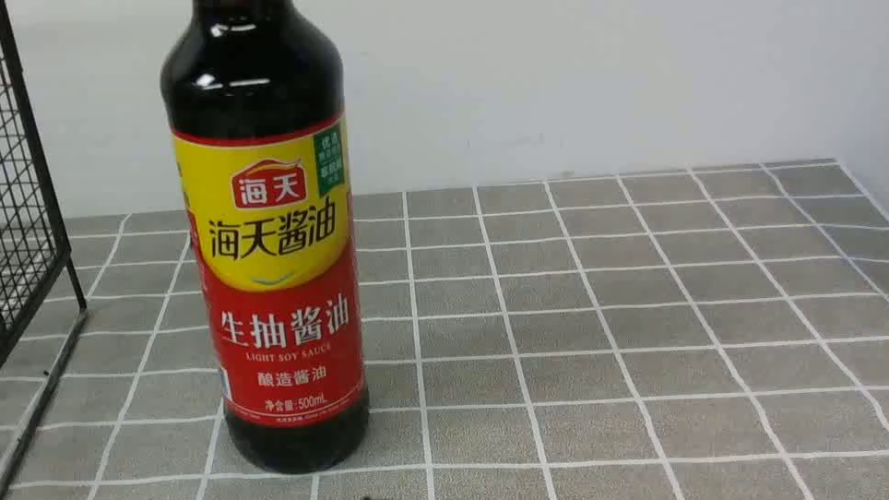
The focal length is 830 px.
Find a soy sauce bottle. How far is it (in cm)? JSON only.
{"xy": [254, 63], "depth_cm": 25.7}
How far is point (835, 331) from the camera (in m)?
0.436
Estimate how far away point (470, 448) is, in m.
0.387
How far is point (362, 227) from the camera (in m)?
0.572
